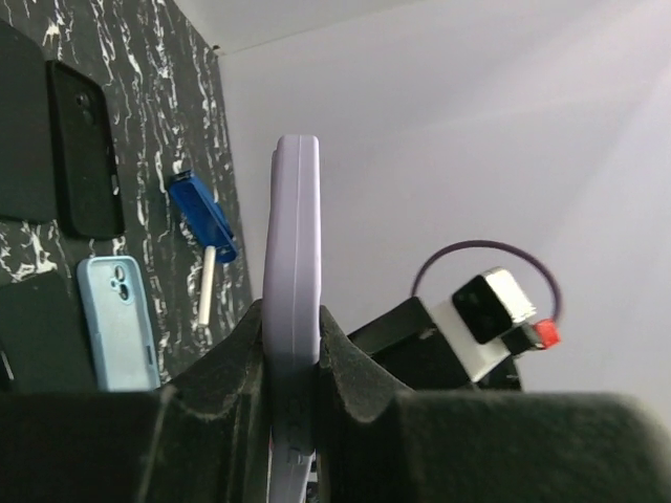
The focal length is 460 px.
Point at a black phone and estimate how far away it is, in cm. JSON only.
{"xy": [92, 219], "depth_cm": 39.8}
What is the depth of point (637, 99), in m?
0.738
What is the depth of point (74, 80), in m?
0.403
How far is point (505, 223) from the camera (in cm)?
77.2
